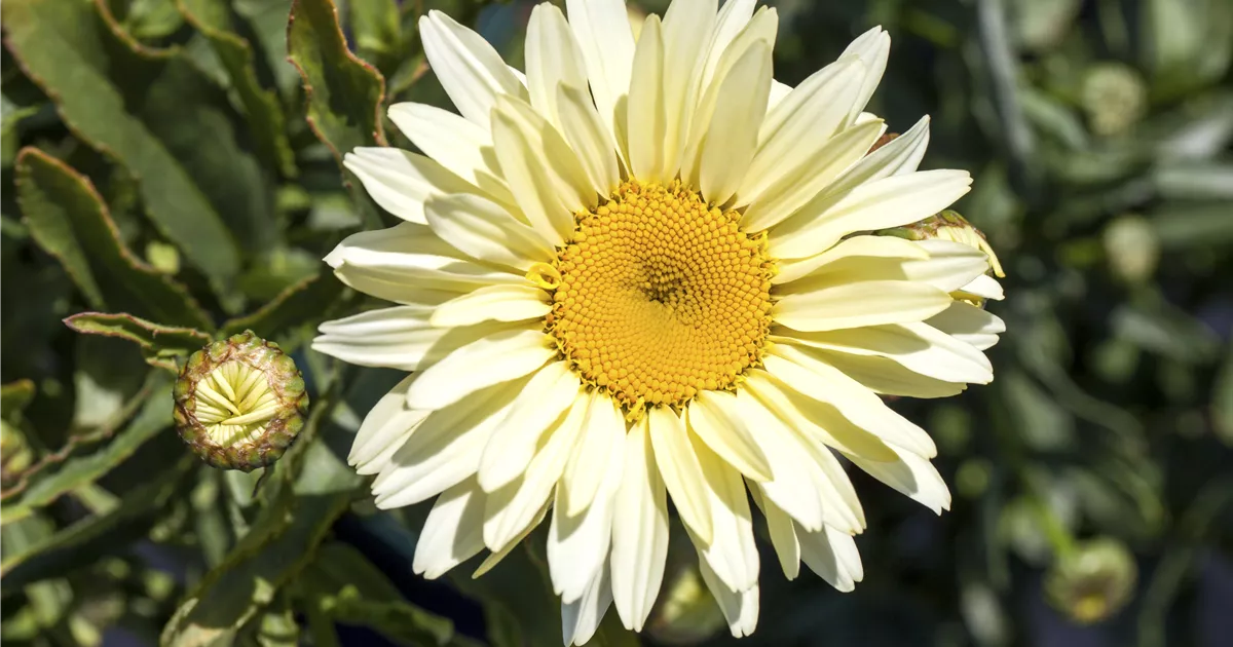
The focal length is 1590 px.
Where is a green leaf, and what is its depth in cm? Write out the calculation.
Position in the image: (94, 244)
Edges: (17, 158), (192, 326)
Size in pixels = √((192 − 17)² + (326 − 158)²) = 243 px
Real size ≈ 3.0 cm
Distance = focal length × real size / size in pixels = 1590 × 3.0 / 243 = 19.6 cm
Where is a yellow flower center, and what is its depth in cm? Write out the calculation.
Position in the image: (661, 296)
Edges: (537, 271), (770, 308)
Size in pixels = √((770 − 537)² + (308 − 271)²) = 236 px
Real size ≈ 2.7 cm
Distance = focal length × real size / size in pixels = 1590 × 2.7 / 236 = 18.2 cm
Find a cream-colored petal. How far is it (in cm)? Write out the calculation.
Position in the image: (637, 530)
Edges: (635, 629), (645, 417)
Size in pixels = √((645 − 635)² + (629 − 417)²) = 212 px
Real size ≈ 2.3 cm
Distance = focal length × real size / size in pixels = 1590 × 2.3 / 212 = 17.2 cm
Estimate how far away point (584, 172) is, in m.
0.174
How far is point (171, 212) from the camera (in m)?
0.205
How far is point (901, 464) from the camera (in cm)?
17.5
